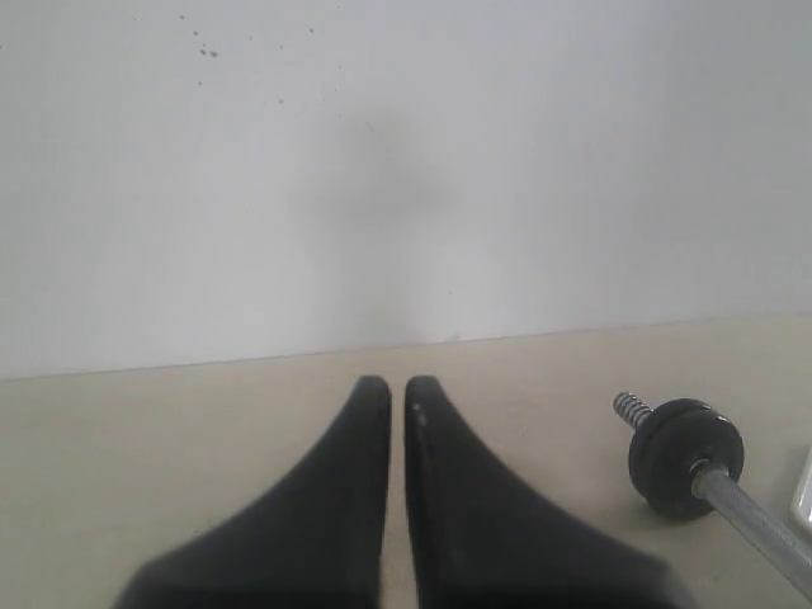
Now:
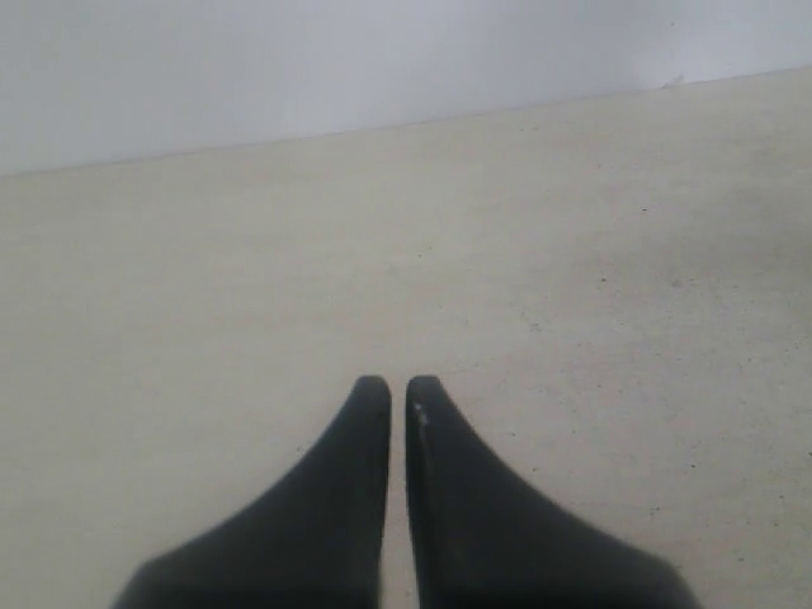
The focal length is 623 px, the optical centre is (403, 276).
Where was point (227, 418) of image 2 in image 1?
out of view
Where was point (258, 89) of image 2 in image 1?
[45, 326]
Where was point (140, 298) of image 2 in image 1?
out of view
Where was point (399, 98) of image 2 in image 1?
[199, 340]
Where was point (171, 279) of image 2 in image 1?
out of view
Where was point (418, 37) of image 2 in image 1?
[223, 288]
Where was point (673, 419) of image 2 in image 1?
out of view
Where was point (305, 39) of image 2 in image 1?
[105, 283]
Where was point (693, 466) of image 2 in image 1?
out of view
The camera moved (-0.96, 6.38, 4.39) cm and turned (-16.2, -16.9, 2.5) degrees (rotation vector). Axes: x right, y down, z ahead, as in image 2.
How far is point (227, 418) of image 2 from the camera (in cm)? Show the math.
Same point in image 1: out of view, so can't triangulate
Depth ≈ 35.6 cm
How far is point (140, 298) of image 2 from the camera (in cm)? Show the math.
Same point in image 1: out of view, so can't triangulate
Depth ≈ 46.1 cm
